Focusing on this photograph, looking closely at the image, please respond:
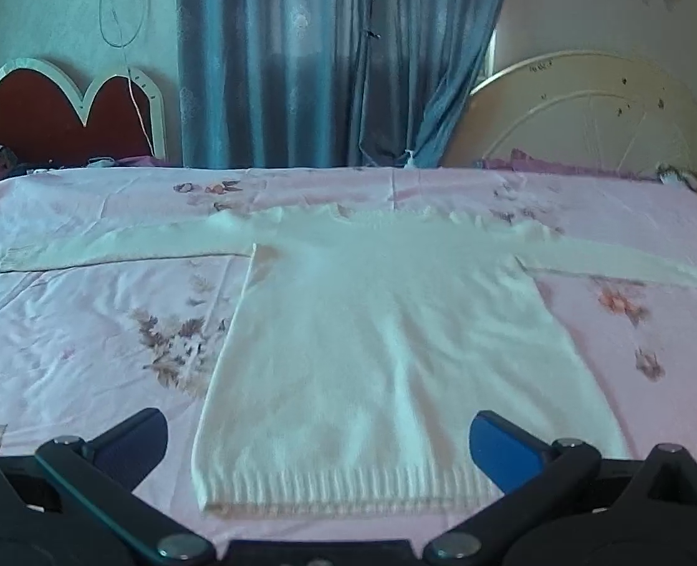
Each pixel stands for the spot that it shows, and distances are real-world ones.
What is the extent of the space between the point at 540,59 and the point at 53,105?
2237mm

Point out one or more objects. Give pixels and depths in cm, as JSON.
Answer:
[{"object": "red heart-shaped headboard", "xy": [63, 110], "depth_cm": 175.8}, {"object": "white knitted sweater", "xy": [383, 330], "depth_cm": 47.9}, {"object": "bed", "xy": [20, 353], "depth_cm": 40.0}]

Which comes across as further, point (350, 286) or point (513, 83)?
point (513, 83)

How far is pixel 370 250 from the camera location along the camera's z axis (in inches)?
25.07

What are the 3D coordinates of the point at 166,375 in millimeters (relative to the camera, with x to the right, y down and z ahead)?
(-168, 85, 400)

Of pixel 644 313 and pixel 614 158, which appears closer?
pixel 644 313

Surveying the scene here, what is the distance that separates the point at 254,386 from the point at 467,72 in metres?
1.79

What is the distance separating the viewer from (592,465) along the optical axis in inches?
3.31

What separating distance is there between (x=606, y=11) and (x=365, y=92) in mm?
1266

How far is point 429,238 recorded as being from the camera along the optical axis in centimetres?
67.8

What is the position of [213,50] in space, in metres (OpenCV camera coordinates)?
(-0.541, -0.963, 1.687)

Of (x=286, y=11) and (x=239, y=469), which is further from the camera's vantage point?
(x=286, y=11)

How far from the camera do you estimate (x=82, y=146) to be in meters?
1.84

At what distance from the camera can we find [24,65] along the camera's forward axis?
1637 millimetres

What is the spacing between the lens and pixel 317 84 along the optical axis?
1.81 metres

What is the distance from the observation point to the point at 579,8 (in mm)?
1666

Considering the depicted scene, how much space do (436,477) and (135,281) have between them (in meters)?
0.43

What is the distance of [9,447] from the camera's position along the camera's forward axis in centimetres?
29.6
